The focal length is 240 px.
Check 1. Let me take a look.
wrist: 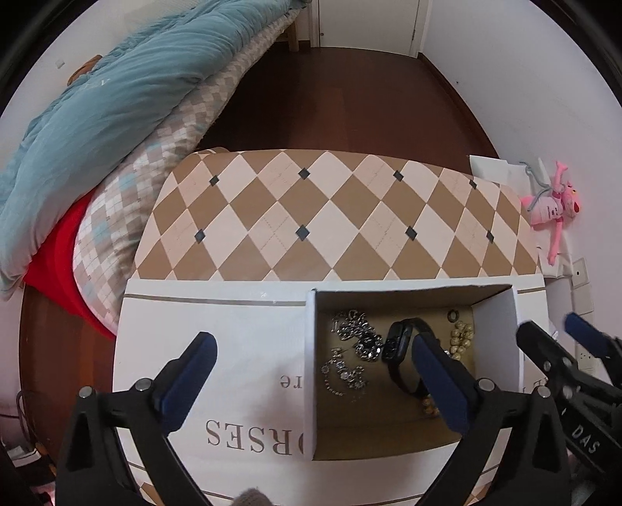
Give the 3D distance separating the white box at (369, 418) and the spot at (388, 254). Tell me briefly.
Around 16.7 cm, point to point.

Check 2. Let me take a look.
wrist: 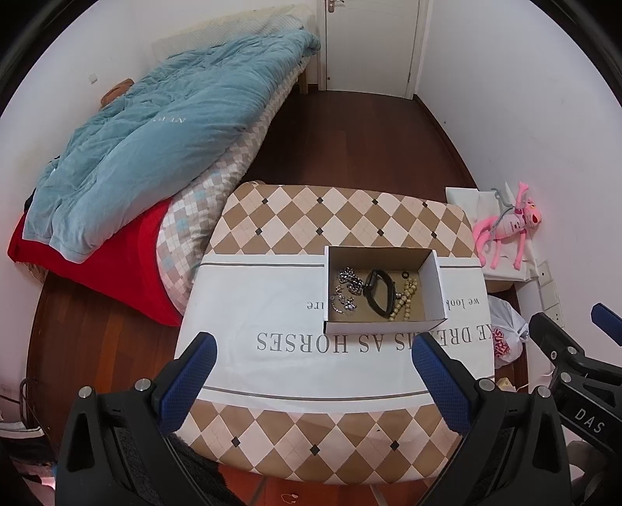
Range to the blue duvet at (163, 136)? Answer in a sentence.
I'd estimate 41.3 cm.

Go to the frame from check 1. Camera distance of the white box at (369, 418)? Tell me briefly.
Maybe 18.6 cm.

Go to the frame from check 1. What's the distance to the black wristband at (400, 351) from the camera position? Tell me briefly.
Around 17.7 cm.

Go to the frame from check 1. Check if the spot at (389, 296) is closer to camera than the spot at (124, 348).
Yes.

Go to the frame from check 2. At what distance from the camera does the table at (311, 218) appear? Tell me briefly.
Depth: 48.4 cm.

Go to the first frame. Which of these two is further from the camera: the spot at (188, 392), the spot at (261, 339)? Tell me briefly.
The spot at (261, 339), I'd say.

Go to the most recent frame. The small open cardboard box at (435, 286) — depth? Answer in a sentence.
Its depth is about 34.2 cm.

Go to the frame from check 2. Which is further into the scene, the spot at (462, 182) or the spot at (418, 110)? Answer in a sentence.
The more distant is the spot at (418, 110).

